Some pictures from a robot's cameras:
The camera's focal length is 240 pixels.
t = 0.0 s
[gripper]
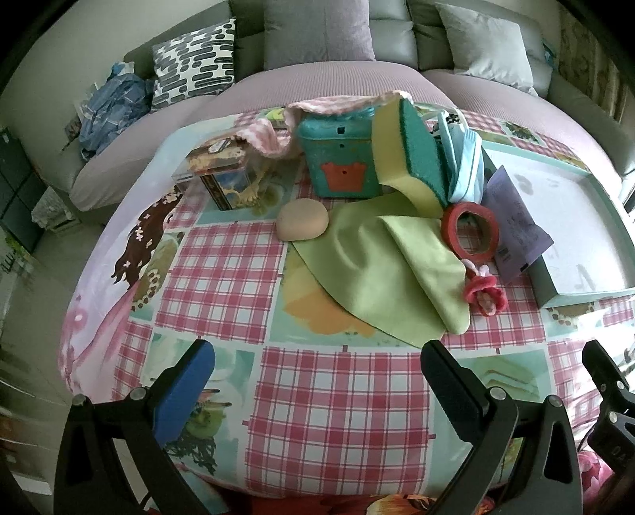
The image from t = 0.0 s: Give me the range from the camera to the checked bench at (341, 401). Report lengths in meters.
0.149 m
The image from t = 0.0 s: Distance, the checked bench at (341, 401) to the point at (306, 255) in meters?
0.126 m
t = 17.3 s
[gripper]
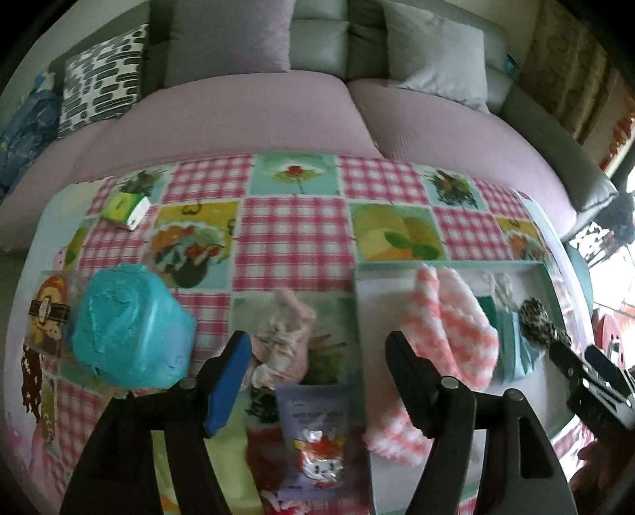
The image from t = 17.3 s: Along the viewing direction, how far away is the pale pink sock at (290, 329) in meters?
0.183 m
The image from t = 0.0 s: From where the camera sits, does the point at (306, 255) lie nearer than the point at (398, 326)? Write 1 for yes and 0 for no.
0
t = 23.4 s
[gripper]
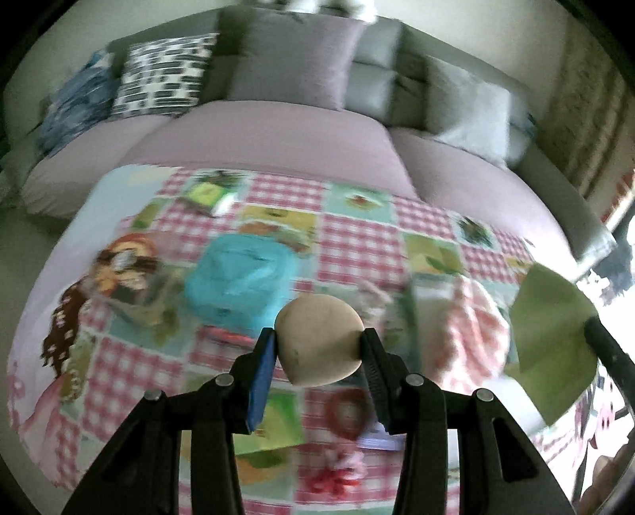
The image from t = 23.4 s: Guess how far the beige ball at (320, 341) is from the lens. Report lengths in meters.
0.115 m
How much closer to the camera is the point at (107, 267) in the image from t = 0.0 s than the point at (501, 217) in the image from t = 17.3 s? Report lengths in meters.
0.062 m
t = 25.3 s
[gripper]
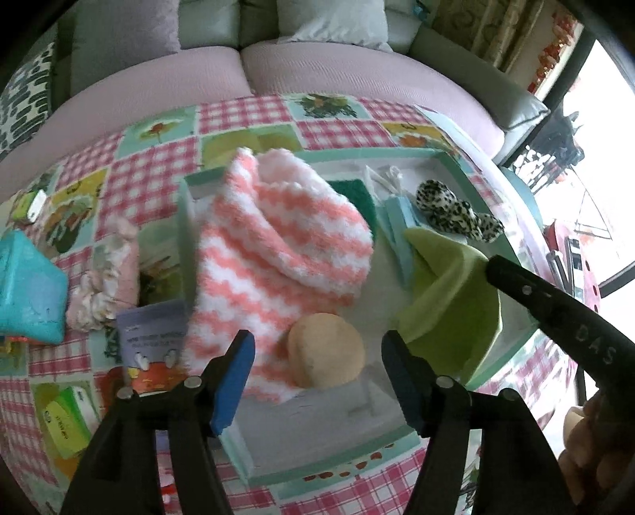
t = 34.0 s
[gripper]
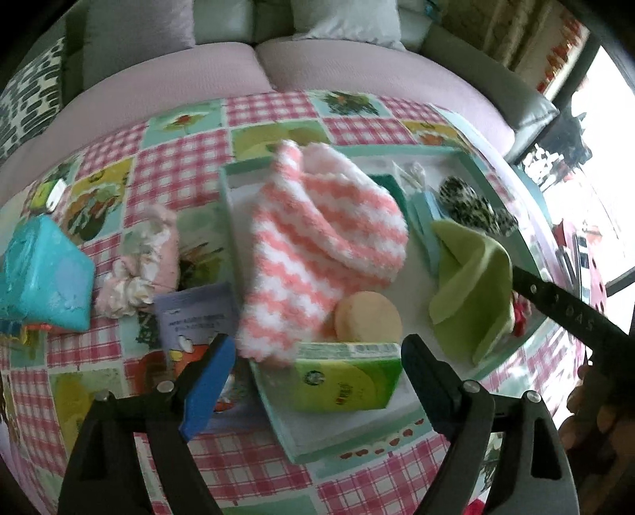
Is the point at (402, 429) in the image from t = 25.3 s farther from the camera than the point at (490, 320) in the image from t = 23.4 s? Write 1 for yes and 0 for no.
0
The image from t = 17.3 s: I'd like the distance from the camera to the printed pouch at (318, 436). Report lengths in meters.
0.151 m
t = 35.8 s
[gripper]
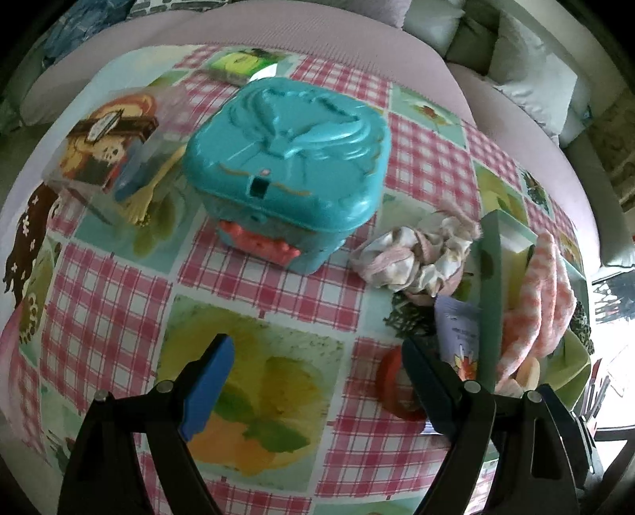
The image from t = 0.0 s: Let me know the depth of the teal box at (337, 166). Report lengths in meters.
0.209 m
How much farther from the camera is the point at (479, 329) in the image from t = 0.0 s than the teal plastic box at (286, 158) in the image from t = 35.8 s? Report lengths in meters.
0.079 m
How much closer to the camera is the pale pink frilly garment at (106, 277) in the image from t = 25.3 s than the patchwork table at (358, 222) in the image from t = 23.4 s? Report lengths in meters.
0.238 m
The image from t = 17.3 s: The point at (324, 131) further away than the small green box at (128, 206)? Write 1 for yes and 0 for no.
1
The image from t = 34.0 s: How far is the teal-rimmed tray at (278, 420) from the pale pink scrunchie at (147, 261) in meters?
0.141 m
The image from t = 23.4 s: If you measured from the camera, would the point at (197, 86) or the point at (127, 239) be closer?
the point at (127, 239)
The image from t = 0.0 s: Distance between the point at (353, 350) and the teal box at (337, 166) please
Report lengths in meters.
0.159 m
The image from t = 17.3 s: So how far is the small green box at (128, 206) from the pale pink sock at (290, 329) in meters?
0.267 m
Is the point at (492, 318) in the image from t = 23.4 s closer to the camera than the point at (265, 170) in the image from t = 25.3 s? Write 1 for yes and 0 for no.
0
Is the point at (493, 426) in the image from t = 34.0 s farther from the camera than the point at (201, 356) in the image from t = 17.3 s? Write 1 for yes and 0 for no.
0
